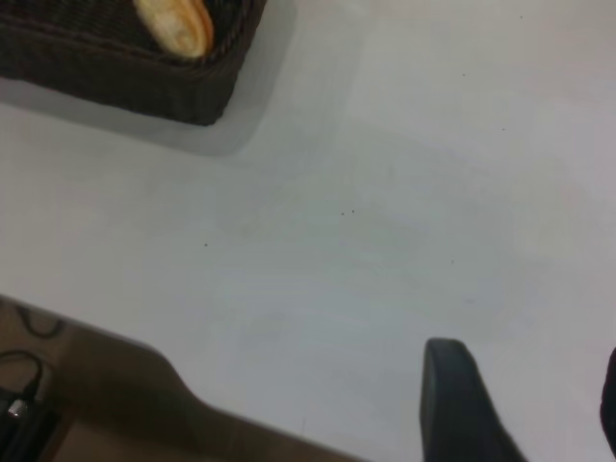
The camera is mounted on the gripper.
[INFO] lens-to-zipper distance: Can't see any zipper
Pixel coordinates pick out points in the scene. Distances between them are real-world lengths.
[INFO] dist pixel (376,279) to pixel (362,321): 36 mm
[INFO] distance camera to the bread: 386 mm
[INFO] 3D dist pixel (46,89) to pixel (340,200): 272 mm
